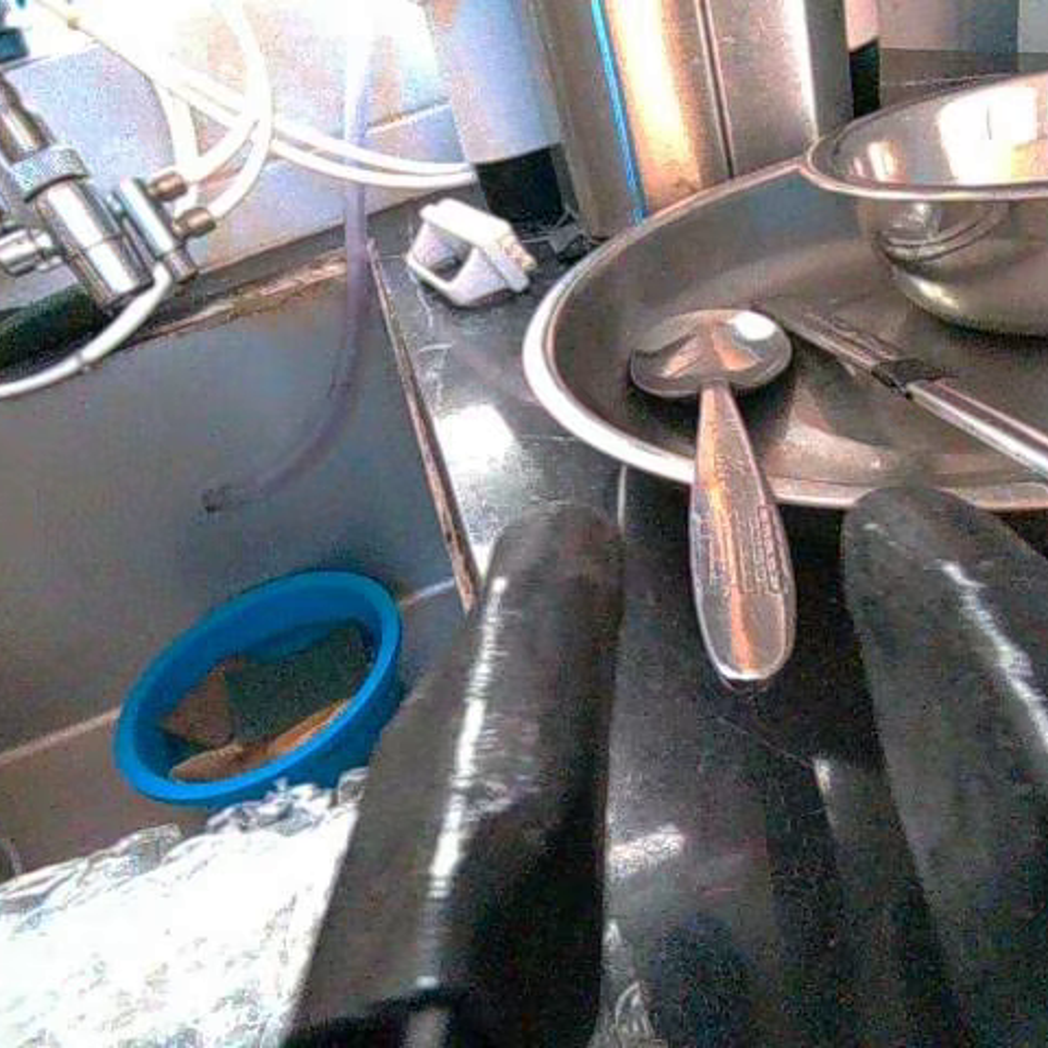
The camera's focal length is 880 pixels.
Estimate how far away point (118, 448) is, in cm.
47.6
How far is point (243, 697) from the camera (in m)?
0.50
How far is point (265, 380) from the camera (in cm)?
48.2
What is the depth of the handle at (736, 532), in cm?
13.2
